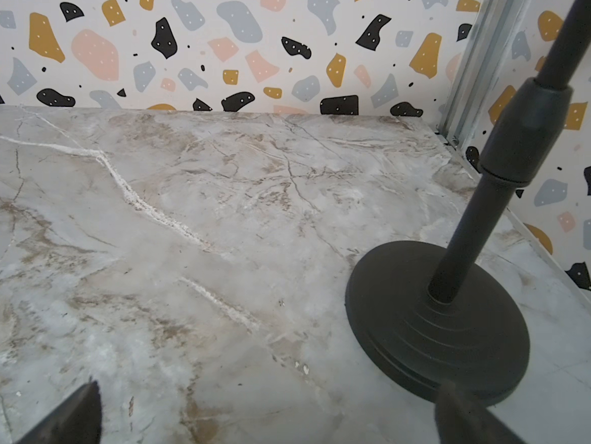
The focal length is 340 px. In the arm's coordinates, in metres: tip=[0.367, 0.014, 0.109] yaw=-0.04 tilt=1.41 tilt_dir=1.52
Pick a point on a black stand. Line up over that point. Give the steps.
Black stand: pixel (438, 326)
Where the gripper would land: below the picture
Gap right in the picture ≈ 0.110 m
Gap up in the picture ≈ 0.080 m
Picture right, in the arm's axes = (cos(yaw), sin(yaw)) = (cos(-0.04), sin(-0.04)) = (0.999, -0.040)
Picture up, in the arm's axes = (-sin(yaw), cos(yaw)) = (0.040, 0.999)
Move = gap right × picture right + gap up × picture up = 0.110 × (0.999, -0.040) + 0.080 × (0.040, 0.999) = (0.113, 0.076) m
New position = tip + move = (0.367, 0.014) + (0.113, 0.076) = (0.480, 0.090) m
Length of the move = √(0.113² + 0.076²) = 0.136 m
Already lined up (within 0.02 m)? 0.136 ≥ 0.02, so no
